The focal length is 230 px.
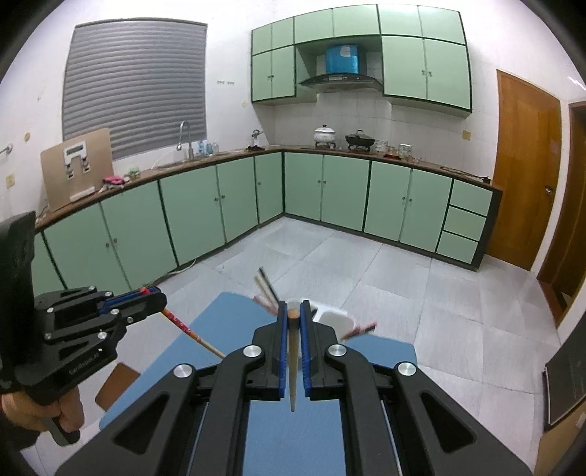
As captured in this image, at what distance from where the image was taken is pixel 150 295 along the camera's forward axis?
152 millimetres

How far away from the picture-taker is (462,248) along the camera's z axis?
1.576 meters

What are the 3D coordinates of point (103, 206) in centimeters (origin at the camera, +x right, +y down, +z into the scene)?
(-114.5, -25.6, 97.1)

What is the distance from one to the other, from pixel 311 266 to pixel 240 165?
3.469 ft

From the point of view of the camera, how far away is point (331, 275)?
1616mm

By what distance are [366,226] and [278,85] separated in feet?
5.972

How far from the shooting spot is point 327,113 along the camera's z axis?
2284 mm

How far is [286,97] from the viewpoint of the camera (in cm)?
203.1

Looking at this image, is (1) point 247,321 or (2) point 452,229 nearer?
(1) point 247,321

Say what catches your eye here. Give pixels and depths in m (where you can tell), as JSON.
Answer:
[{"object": "brown tile", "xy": [117, 381]}, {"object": "plain wooden chopstick", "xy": [293, 359]}, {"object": "white two-cup utensil holder", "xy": [335, 319], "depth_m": 0.447}, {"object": "blue mat", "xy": [205, 330], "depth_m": 0.552}]

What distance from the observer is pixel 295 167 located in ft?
7.407

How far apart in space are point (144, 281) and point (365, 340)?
4.987 ft

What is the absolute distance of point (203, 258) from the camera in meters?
1.815

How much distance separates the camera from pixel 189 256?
5.465ft

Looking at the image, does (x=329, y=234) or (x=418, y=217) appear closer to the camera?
(x=418, y=217)

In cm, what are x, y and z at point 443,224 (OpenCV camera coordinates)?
(129.5, -21.3, 162.3)

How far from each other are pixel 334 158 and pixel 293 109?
3.768 feet

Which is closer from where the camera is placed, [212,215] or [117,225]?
[117,225]
